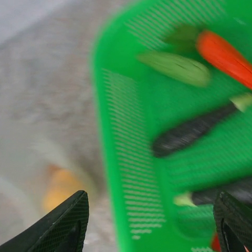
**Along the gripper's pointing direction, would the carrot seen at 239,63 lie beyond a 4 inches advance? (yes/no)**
Yes

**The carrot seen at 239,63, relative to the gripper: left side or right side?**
right

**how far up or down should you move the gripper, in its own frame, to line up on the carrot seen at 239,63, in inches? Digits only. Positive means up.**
+1.2

